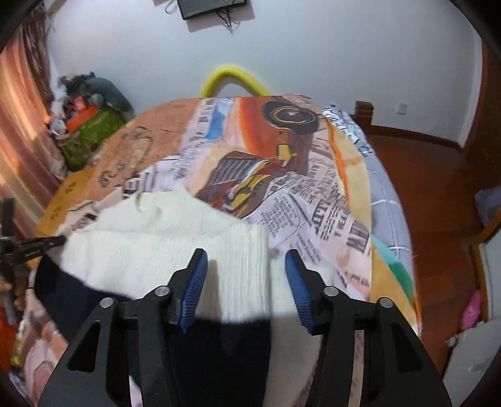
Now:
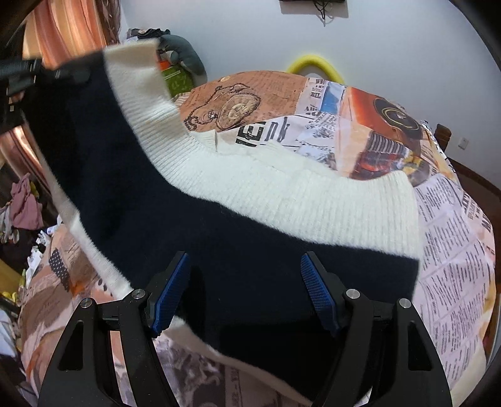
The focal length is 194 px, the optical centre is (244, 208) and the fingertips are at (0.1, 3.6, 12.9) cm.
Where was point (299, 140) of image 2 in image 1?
[162, 186]
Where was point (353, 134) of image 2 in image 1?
[202, 167]
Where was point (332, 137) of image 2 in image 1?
[187, 176]
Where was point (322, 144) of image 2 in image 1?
[178, 187]
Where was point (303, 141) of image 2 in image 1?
[165, 187]
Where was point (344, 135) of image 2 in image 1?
[197, 170]
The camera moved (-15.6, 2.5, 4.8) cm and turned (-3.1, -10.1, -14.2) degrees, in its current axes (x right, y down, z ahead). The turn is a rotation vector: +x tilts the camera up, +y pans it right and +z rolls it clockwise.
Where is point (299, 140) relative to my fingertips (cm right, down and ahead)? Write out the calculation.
Same point in image 1: (162, 186)
Lens distortion: too large to triangulate
Depth ≈ 28.5 cm
Right of the camera ≈ 8.6 cm
Down from the camera ≈ -10.8 cm
From the fingertips = (right, down, depth) - fingertips = (8.6, -10.8, 28.5) - (0.1, 3.6, 12.9) = (8.5, -14.4, 15.6) cm
If I closed now, would that point be between the fingertips? no
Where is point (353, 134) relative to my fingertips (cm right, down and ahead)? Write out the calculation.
Same point in image 1: (202, 167)
Lens distortion: too large to triangulate
Depth ≈ 24.1 cm
Right of the camera ≈ 16.2 cm
Down from the camera ≈ -10.9 cm
From the fingertips = (right, down, depth) - fingertips = (16.2, -10.9, 24.1) - (0.1, 3.6, 12.9) = (16.1, -14.5, 11.2) cm
If I closed now, would that point be between the fingertips? no
